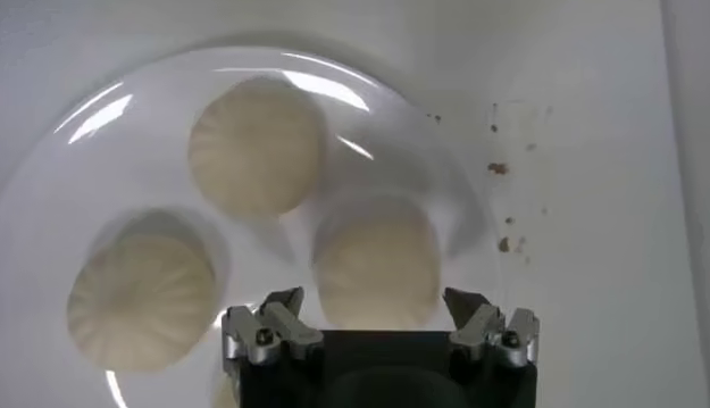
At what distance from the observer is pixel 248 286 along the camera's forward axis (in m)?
0.243

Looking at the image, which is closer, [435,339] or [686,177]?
[435,339]

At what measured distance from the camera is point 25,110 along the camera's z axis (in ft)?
0.783

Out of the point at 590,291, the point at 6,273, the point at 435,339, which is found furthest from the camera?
the point at 590,291

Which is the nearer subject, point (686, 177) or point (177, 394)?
point (177, 394)

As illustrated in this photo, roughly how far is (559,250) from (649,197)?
8.2 cm

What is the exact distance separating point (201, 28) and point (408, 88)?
14.5 centimetres

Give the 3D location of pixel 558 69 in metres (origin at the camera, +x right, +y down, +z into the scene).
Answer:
(0.150, -0.098, 0.272)

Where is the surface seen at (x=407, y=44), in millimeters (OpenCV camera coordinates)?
(37, -112, 262)

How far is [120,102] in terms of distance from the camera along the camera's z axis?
0.743ft

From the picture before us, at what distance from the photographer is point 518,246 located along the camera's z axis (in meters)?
0.263

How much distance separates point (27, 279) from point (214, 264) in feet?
0.365

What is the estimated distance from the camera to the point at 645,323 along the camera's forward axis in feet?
0.888

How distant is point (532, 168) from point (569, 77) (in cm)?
7.5

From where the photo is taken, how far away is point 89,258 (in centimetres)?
23.2

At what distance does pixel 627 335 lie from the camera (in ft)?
0.883

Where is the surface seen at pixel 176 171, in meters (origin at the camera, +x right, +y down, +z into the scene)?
(-0.114, -0.021, 0.238)

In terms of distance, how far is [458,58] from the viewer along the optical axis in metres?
0.265

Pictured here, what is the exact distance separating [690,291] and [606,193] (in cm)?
9.9

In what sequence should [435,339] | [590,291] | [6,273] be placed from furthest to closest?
[590,291], [6,273], [435,339]

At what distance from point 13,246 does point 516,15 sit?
36.8 centimetres

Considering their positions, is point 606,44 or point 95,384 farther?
point 606,44

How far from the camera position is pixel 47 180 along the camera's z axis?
226mm
